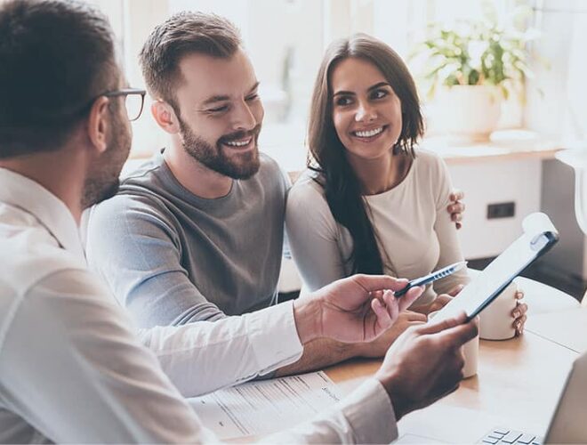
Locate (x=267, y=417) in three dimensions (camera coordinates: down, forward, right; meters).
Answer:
(0.31, 1.31, -0.04)

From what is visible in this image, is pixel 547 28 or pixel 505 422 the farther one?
pixel 547 28

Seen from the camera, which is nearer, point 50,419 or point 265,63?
point 50,419

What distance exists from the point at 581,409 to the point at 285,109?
2756 mm

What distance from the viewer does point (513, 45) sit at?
3.63 metres

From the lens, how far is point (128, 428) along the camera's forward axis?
0.91m

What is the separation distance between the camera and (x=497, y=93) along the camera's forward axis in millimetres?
3592

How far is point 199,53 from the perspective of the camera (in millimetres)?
1760

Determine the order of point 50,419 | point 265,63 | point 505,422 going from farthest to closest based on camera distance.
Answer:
point 265,63 > point 505,422 > point 50,419

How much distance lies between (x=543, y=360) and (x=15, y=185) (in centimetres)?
98

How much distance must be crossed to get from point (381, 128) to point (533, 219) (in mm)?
806

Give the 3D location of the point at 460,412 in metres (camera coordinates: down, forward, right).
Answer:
(0.30, 1.30, 0.26)

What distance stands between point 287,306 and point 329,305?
7cm

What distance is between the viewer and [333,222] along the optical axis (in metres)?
1.98

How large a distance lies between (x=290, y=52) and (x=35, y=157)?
262 centimetres

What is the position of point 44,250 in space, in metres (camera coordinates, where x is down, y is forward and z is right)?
(0.03, 0.96, -0.29)

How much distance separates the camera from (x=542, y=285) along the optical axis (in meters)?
2.35

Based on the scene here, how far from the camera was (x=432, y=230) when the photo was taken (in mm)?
2123

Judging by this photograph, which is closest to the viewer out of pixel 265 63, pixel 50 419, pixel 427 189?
pixel 50 419

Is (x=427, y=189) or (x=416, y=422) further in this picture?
(x=427, y=189)

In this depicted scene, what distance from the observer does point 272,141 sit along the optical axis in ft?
11.8

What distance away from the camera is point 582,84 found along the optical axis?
11.6 feet

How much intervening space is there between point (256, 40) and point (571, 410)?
2724 mm
